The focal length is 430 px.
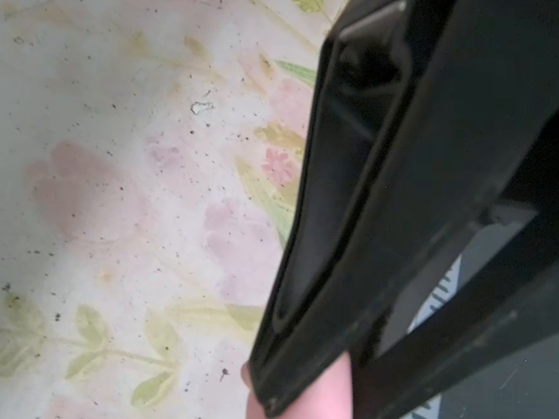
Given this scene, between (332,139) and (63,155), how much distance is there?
8.74 inches

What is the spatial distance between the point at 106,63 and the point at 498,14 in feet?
0.96

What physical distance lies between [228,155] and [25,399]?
19.0 cm

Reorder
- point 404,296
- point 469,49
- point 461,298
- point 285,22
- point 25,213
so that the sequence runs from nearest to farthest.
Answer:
point 469,49
point 461,298
point 404,296
point 25,213
point 285,22

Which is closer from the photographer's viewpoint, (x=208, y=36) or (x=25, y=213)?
(x=25, y=213)

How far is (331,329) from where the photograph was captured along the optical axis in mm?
74

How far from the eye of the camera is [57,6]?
0.30 m

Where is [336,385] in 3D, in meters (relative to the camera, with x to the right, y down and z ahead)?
(0.012, 0.034, 0.084)

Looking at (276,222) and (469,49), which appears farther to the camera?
(276,222)

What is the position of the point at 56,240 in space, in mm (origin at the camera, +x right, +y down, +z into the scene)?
(-127, 18, 253)

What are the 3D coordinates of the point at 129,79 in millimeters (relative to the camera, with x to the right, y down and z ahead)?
(-101, -81, 306)

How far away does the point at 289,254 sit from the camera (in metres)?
0.09

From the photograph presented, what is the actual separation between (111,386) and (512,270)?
0.760 ft

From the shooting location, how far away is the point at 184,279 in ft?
0.92

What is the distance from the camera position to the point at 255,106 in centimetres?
34.9

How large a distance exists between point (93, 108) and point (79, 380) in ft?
0.52

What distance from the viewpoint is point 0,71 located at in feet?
0.89

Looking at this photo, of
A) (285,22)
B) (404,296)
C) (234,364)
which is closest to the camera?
(404,296)

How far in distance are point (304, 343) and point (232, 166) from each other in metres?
0.25

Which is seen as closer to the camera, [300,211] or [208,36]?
[300,211]

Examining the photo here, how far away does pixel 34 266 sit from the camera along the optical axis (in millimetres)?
244

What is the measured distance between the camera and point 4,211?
0.25 m

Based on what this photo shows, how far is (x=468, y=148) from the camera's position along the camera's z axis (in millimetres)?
60
